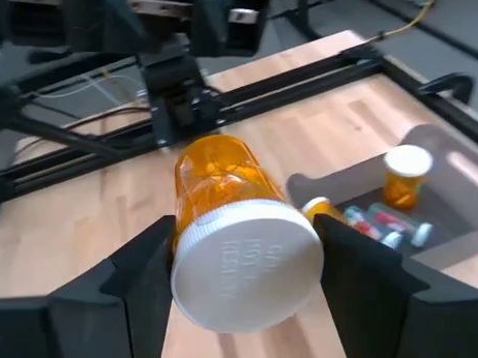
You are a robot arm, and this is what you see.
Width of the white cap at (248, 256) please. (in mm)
41 mm
